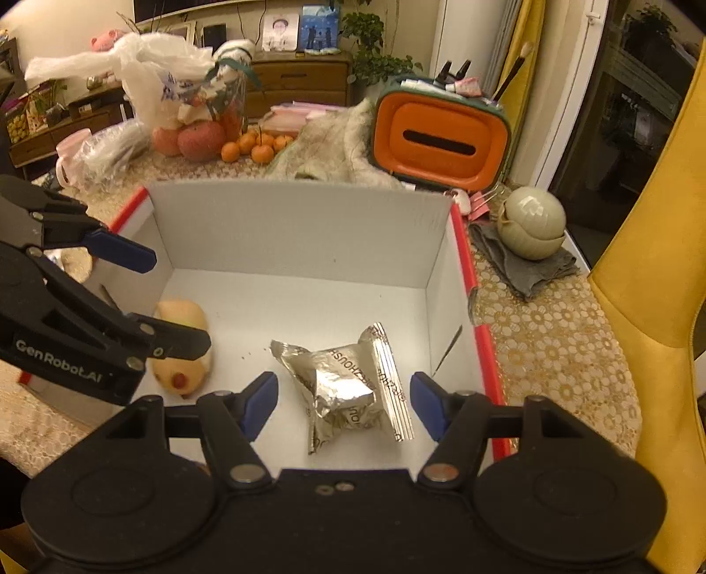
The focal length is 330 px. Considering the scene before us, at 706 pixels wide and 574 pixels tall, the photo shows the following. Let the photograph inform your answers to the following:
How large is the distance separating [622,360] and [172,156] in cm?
75.7

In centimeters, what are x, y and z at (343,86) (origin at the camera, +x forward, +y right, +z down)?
(128.9, -1.4, -99.6)

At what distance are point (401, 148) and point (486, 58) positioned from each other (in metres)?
1.189

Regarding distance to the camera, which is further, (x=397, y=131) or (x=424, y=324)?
(x=397, y=131)

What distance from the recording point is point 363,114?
0.406 meters

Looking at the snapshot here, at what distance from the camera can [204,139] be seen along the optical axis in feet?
1.473

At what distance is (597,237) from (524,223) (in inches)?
61.57

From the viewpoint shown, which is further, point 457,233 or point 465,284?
point 457,233

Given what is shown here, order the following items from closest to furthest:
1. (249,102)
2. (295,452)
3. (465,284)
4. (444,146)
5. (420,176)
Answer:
(465,284)
(295,452)
(444,146)
(420,176)
(249,102)

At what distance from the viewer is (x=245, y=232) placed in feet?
0.930

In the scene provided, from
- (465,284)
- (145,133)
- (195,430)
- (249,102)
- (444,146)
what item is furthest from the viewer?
(249,102)

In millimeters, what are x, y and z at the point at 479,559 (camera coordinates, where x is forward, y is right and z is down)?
(35, 20, 39)

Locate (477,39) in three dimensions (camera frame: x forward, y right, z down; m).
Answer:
(0.992, 0.561, -1.127)

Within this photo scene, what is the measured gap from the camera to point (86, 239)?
0.478 ft

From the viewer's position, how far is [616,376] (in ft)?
0.876

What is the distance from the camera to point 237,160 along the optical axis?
483mm

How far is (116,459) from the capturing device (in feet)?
0.161

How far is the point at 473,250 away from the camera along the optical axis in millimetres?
371

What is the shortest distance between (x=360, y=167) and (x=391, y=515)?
0.405 meters

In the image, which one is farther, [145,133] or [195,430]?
[145,133]

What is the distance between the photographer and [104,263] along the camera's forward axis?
20.0cm

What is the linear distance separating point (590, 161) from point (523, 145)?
1.334 ft

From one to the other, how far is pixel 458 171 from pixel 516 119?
1.111 meters
